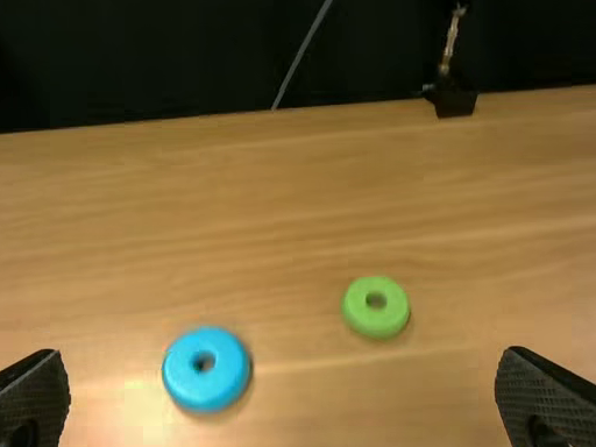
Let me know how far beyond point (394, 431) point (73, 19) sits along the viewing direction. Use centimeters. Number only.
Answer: 22.6
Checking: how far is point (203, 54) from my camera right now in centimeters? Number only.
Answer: 58.6
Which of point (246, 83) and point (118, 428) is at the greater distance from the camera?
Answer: point (246, 83)
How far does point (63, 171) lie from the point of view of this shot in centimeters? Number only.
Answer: 50.2
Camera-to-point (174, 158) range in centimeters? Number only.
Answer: 51.7
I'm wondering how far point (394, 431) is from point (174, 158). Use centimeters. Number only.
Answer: 36.3
